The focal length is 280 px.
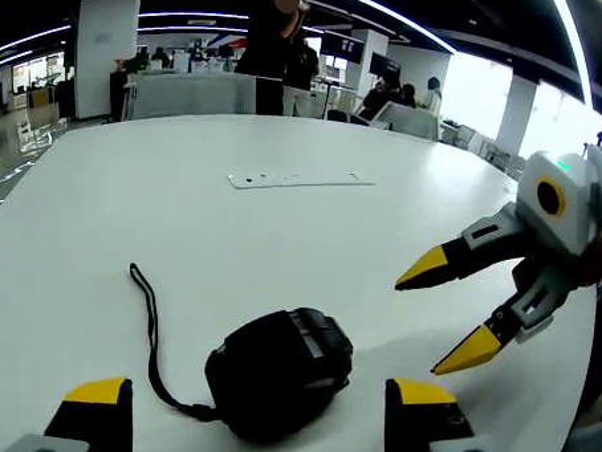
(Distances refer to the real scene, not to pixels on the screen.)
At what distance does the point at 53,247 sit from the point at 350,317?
35.5 centimetres

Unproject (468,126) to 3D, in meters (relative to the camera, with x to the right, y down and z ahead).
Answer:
(3.586, -2.169, 4.911)

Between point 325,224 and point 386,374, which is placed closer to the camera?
point 386,374

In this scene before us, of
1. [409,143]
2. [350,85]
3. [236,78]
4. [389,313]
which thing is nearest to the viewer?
[389,313]

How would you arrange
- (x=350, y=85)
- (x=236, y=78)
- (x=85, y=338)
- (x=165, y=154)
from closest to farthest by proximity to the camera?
(x=85, y=338)
(x=165, y=154)
(x=236, y=78)
(x=350, y=85)

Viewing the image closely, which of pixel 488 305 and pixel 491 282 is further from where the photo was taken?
pixel 491 282

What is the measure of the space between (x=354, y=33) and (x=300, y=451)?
718.7cm

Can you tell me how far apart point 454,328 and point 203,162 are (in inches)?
19.56

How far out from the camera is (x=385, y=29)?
507.1 centimetres

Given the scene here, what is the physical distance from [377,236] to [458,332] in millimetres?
179

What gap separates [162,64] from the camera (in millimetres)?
4185

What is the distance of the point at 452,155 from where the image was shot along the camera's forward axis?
127.2 centimetres

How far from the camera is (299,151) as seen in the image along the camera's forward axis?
664mm

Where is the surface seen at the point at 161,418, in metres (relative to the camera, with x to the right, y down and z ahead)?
(-0.092, 0.129, 0.139)

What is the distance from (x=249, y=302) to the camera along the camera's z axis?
9.75 inches

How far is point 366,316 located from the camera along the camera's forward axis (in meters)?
0.262

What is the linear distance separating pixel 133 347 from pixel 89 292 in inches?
3.35

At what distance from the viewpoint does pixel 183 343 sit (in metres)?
0.195

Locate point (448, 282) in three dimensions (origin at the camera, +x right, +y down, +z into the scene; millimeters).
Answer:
(202, 71, 337)

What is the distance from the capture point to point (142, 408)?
14.0cm

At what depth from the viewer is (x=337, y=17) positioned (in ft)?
16.521

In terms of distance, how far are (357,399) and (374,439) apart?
1.45 inches

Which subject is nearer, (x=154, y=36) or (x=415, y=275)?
(x=415, y=275)
